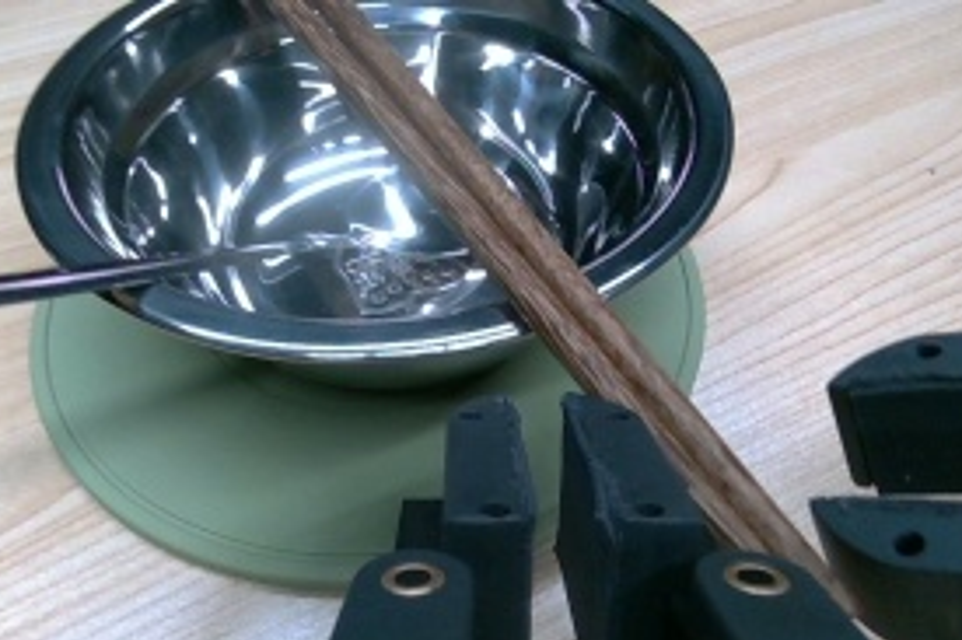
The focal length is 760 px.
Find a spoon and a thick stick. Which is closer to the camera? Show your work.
Spoon: pixel (386, 274), depth ≈ 18.0 cm
Thick stick: pixel (561, 306), depth ≈ 10.3 cm
Depths: 10.3 < 18.0
Closer to the camera: thick stick
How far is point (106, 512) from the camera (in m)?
0.155
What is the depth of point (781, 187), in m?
0.215
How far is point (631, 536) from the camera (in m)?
0.072
